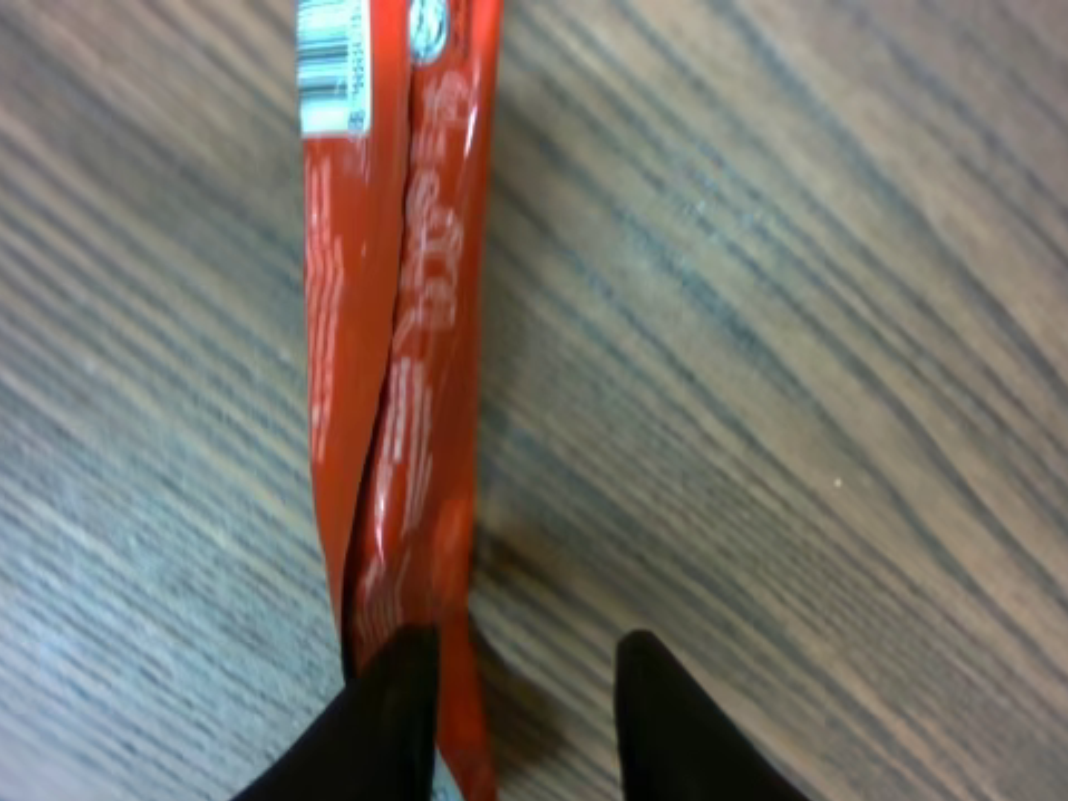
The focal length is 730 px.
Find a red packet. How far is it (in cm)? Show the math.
Position in the image: (393, 54)
Edge pixels: (311, 401), (478, 401)
Apparent span = 478 − 311 = 167 px
Actual span ≈ 2.2 cm
Depth = focal length × actual span / apparent span = 730 × 2.2 / 167 = 9.6 cm
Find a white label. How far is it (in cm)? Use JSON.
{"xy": [348, 92], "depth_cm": 9.0}
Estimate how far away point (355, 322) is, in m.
0.092
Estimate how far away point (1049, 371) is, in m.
0.115
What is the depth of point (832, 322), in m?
0.111
